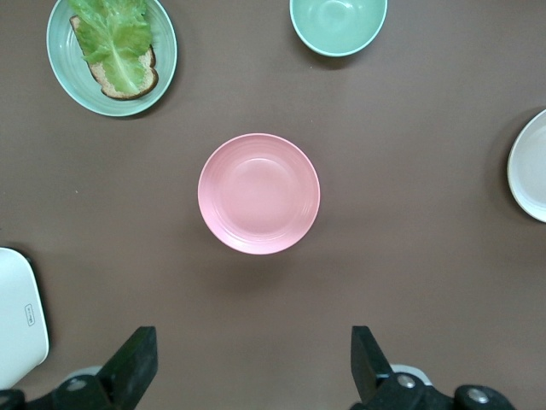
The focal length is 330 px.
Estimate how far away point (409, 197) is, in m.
0.55
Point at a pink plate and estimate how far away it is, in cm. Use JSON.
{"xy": [259, 193], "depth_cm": 55.6}
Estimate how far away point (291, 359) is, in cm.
61.6
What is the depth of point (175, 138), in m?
0.55
